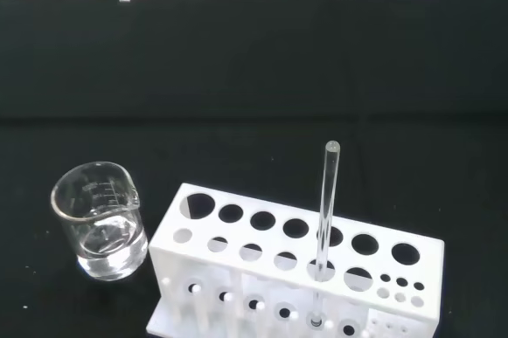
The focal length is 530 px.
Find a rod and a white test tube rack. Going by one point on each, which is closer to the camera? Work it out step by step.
Rod: at (331, 148), depth ≈ 28.6 cm
White test tube rack: at (233, 257), depth ≈ 41.9 cm
Depths: 28.6 < 41.9
Answer: rod
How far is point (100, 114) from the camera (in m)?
0.683
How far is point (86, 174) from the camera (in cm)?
49.0
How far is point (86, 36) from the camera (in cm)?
81.8
